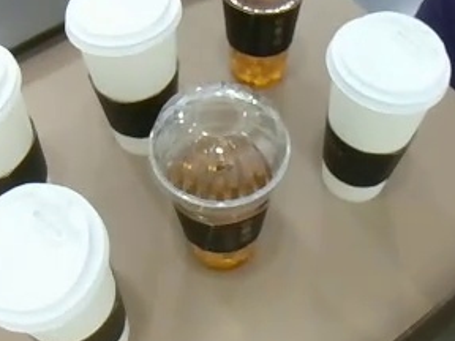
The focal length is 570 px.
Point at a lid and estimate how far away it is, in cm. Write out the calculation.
Position in the image: (389, 60)
Edges: (327, 63), (449, 63)
Size in pixels = 449 − 327 = 122 px
Real size ≈ 8.7 cm
Depth = focal length × real size / size in pixels = 570 × 8.7 / 122 = 40.6 cm
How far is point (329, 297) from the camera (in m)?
0.48
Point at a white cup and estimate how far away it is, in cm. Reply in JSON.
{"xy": [37, 273], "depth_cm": 29.1}
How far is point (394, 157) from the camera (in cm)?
45.7
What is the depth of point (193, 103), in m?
0.35
